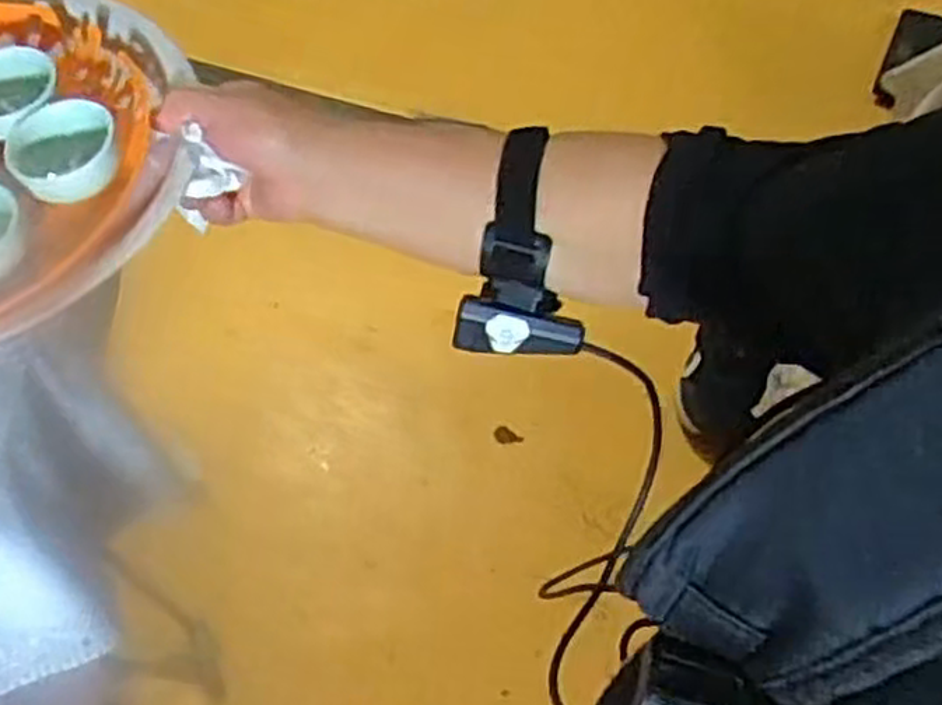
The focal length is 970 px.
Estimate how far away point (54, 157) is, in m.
0.509
